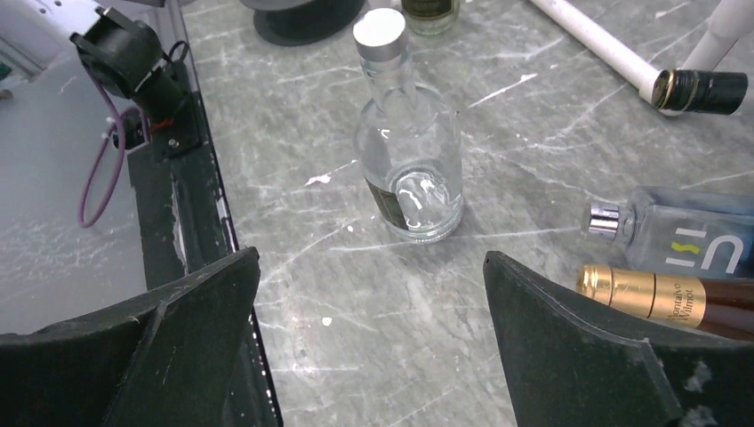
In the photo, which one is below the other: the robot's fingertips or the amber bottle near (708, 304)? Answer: In the photo, the amber bottle near (708, 304) is below the robot's fingertips.
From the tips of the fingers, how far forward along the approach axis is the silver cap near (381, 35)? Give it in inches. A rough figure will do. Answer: Around 6 inches to go.
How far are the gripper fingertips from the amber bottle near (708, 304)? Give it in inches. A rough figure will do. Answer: I estimate 8 inches.
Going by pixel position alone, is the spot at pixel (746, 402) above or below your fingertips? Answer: In the camera image, the spot at pixel (746, 402) is below the fingertips.
